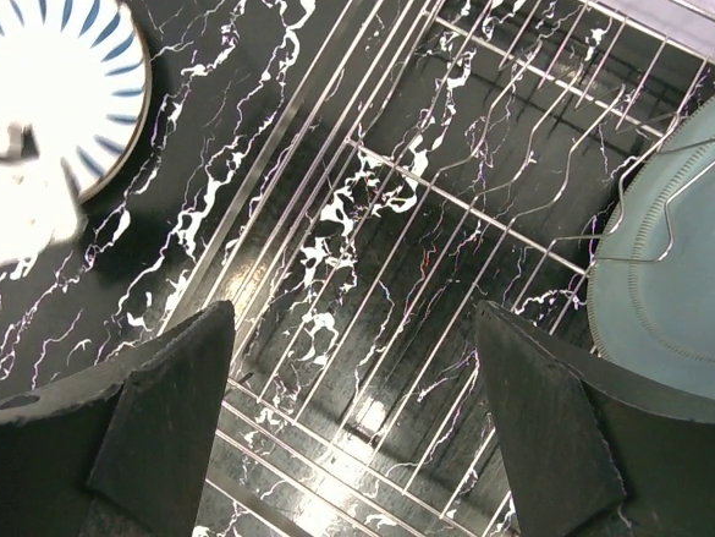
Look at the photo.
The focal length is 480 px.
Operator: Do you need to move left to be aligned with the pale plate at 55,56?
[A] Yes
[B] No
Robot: A
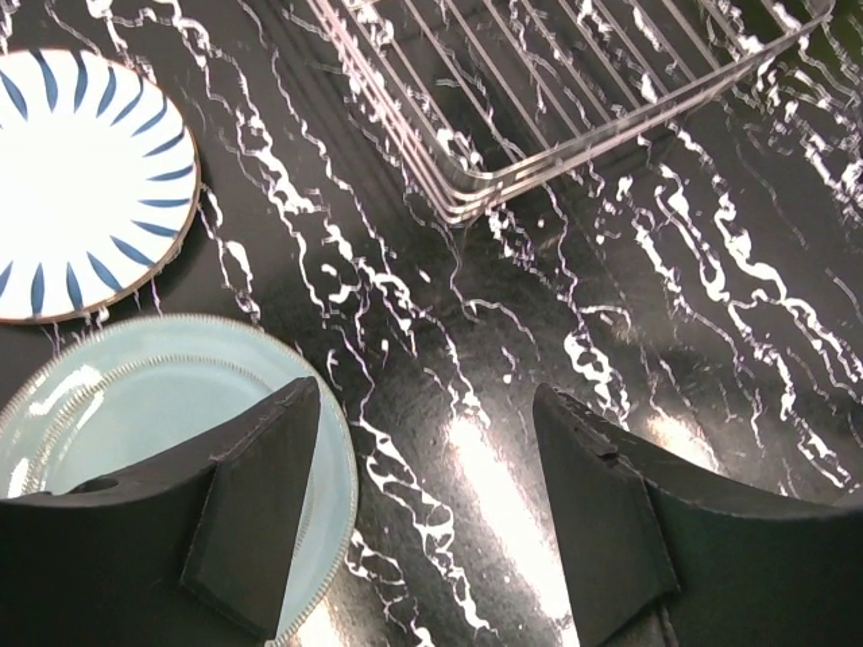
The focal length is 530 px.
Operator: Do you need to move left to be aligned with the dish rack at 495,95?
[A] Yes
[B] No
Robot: B
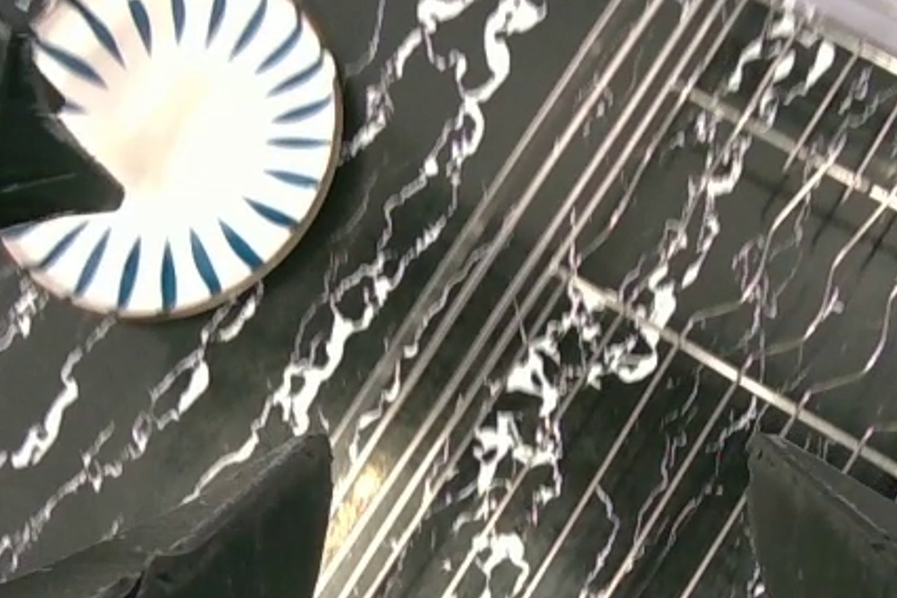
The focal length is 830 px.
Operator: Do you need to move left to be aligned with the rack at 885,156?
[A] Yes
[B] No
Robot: B
